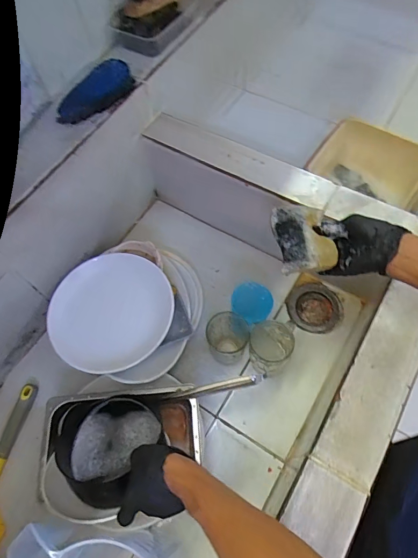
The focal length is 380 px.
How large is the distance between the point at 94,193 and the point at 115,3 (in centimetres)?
34.9

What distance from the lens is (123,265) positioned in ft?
2.223

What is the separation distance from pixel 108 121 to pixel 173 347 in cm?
43.4

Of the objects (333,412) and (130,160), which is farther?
(130,160)

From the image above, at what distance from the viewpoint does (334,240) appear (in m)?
0.539

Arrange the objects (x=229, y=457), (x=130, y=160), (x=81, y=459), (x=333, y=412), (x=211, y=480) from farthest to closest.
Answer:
(x=130, y=160) → (x=229, y=457) → (x=81, y=459) → (x=333, y=412) → (x=211, y=480)

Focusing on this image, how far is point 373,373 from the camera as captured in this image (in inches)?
20.63

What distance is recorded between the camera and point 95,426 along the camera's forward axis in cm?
63.7

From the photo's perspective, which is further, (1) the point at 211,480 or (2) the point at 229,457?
(2) the point at 229,457

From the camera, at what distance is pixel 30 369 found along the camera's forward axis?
2.522 feet

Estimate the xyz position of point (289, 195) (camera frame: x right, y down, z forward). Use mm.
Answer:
(147, -152, 683)

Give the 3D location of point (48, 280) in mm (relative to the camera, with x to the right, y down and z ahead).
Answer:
(-333, 4, 783)

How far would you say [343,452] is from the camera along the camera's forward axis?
1.584 feet

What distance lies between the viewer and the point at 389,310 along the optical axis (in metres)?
0.568

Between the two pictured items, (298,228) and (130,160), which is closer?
(298,228)

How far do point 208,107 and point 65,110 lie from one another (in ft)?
2.465

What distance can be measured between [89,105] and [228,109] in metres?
0.773

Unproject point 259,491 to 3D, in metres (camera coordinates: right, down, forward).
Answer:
(0.086, 0.362, 0.642)

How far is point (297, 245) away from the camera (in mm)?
524

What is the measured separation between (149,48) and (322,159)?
44.9 cm

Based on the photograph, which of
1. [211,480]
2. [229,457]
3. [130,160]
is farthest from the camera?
[130,160]

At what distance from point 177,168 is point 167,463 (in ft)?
1.824

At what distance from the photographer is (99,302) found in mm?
668
